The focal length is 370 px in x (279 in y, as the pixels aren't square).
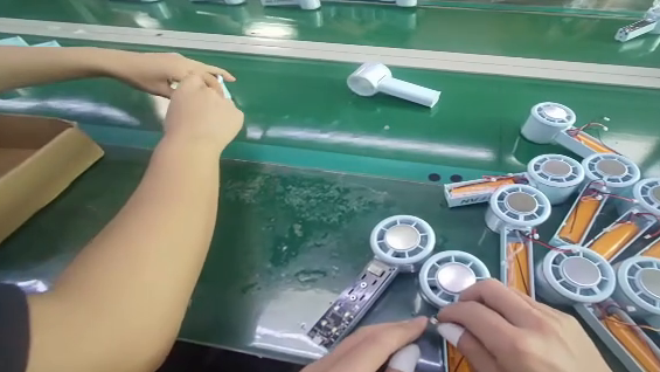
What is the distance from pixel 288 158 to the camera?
52.0 cm

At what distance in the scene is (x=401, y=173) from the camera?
0.472 meters

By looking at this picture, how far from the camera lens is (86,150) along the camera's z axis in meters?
0.546

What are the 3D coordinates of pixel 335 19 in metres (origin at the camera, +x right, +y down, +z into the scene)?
(0.012, -0.625, 0.991)

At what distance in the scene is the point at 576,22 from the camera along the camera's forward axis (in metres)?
0.923

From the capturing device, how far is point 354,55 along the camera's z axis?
67.6cm

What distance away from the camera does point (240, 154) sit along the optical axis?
542mm

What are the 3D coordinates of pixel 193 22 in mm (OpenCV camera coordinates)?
(-463, -741, 1284)

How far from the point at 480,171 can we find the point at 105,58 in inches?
21.74

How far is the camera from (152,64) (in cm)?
55.8

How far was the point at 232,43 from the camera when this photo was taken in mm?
738

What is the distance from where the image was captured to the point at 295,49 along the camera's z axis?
751mm

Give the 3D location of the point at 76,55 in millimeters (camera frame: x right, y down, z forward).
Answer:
(-335, -236, 545)
